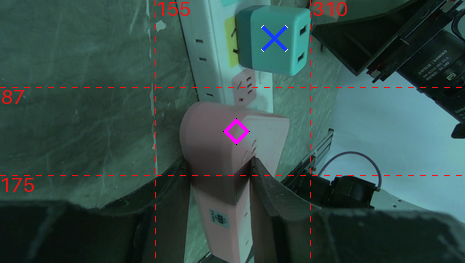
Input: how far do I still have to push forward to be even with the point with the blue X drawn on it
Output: 2.5 inches
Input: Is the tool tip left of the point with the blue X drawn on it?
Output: yes
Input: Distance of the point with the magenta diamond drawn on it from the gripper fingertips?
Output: 1.7 inches
